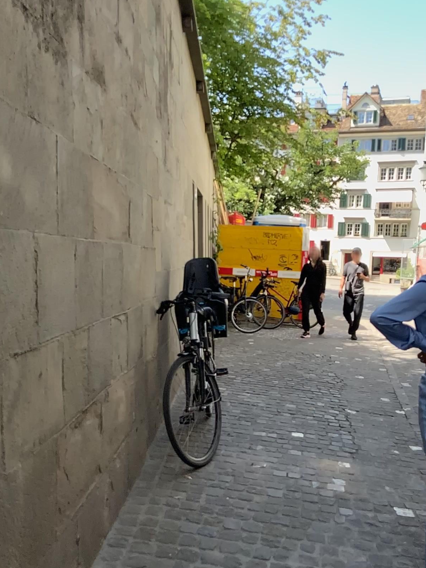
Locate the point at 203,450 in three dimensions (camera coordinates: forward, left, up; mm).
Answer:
(3798, 65, -1116)

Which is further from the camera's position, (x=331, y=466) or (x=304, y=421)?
(x=304, y=421)

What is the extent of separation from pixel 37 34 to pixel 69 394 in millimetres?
1241

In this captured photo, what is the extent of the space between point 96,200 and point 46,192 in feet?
2.00

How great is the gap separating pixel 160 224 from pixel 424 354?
267 centimetres

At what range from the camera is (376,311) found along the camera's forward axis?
83.7 inches

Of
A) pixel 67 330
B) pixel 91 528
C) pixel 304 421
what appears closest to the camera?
pixel 67 330

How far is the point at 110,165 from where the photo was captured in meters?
2.70

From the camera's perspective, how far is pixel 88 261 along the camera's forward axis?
92.5 inches

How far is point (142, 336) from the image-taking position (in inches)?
143

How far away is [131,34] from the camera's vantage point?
10.5ft

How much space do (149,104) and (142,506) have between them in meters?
2.61

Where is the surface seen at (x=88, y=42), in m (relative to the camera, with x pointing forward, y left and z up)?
(2.37, 0.52, 1.01)

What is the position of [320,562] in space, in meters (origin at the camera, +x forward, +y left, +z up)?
(2.50, -0.47, -1.23)

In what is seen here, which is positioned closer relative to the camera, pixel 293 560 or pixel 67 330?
pixel 67 330

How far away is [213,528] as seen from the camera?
108 inches

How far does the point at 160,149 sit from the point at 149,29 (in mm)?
900

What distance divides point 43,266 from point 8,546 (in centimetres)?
83

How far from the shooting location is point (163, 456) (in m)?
3.66

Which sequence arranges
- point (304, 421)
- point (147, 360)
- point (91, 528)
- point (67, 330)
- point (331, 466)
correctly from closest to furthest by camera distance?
point (67, 330)
point (91, 528)
point (331, 466)
point (147, 360)
point (304, 421)

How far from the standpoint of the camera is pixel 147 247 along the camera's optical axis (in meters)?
3.77

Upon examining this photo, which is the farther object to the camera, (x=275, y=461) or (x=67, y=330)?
(x=275, y=461)

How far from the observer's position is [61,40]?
204 centimetres
